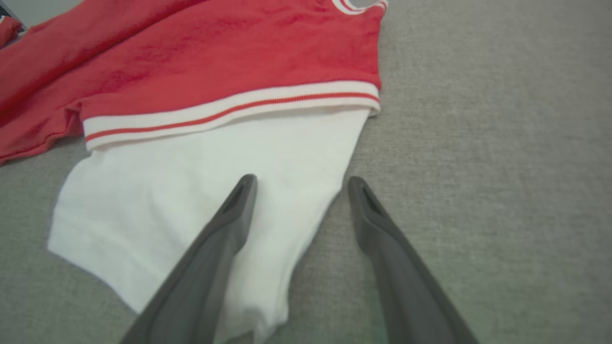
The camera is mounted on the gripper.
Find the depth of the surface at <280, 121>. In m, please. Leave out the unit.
0.121
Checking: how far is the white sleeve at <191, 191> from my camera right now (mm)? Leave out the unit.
105
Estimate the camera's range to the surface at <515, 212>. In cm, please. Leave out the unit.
8.7
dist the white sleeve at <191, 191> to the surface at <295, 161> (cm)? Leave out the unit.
4.9
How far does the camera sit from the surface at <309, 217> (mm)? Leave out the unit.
95
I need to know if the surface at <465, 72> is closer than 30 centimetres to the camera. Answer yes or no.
yes
